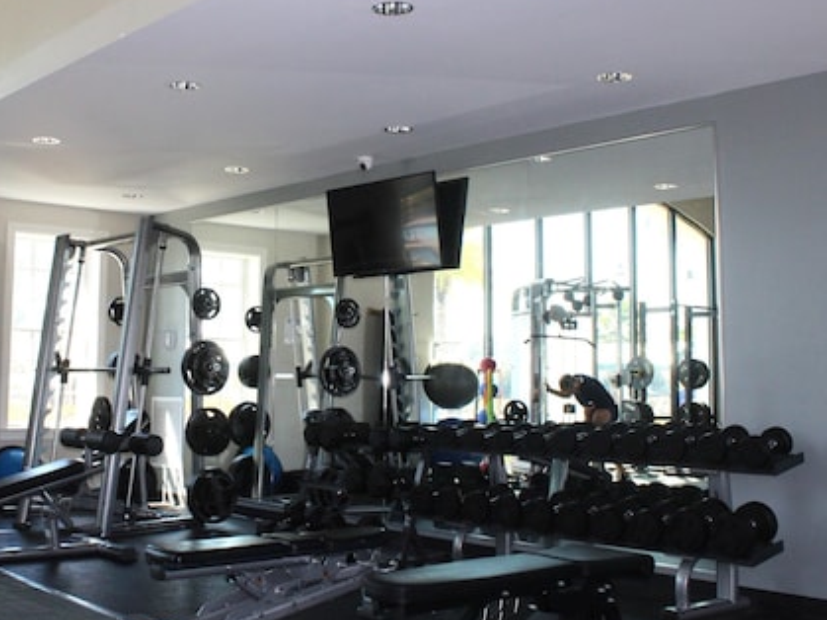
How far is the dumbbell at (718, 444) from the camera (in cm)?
393.7
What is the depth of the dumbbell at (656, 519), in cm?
395.5
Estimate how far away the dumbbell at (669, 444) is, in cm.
404.3
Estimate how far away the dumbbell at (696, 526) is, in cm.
380.9
